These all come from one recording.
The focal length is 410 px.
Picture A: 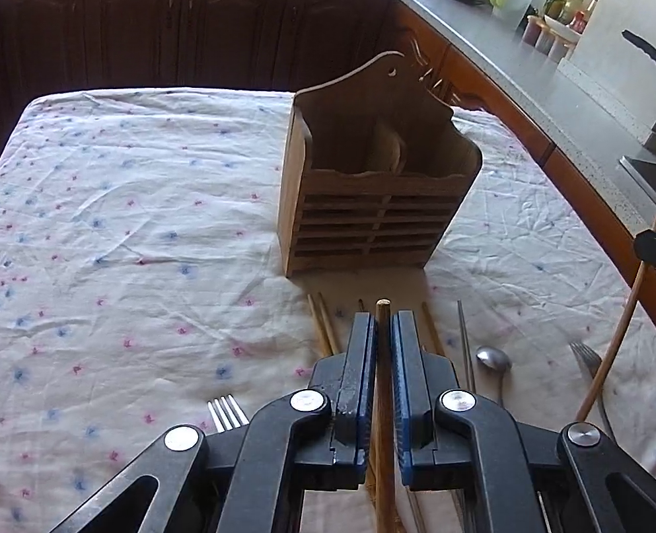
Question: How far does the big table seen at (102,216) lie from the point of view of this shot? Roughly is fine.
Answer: Roughly 35 cm from the viewpoint.

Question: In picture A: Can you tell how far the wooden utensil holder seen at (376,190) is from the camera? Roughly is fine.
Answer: 30 cm or so.

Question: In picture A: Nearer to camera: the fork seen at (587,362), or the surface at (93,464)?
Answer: Should be the surface at (93,464).

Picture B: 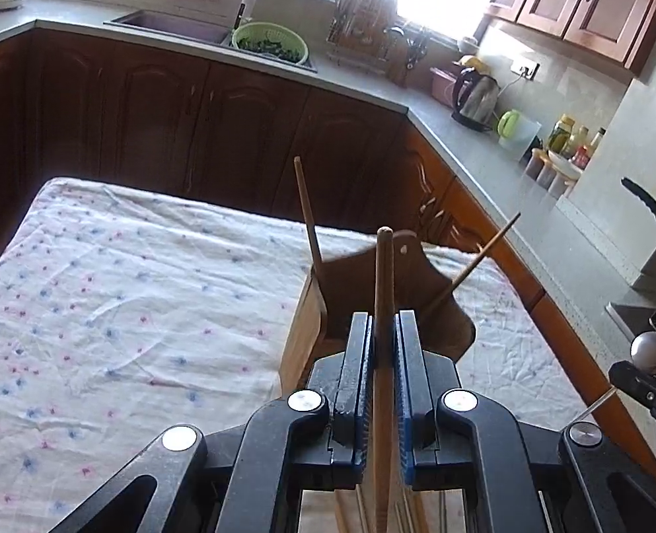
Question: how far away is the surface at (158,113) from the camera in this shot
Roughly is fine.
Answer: 126 cm from the camera.

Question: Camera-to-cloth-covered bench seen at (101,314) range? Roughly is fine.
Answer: I'd estimate 38 cm.

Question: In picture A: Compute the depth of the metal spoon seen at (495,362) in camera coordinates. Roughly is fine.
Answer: Around 33 cm.

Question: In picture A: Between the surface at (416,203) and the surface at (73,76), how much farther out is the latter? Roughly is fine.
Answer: Something like 82 cm.

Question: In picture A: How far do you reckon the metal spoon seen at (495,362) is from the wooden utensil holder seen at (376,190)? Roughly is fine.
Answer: Approximately 18 cm.

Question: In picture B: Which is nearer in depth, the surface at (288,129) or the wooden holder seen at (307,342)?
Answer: The wooden holder seen at (307,342), it seems.

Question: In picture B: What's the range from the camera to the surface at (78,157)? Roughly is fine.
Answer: About 130 cm from the camera.

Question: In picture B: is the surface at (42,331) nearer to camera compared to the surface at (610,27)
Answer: yes

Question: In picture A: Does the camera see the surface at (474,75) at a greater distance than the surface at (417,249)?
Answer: yes

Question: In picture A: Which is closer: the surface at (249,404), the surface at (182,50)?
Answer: The nearer one is the surface at (249,404).

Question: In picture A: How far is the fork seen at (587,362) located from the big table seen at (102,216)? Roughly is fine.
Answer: I get 50 cm.

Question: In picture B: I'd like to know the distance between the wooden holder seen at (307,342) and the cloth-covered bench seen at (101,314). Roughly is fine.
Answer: It comes to 23 cm.

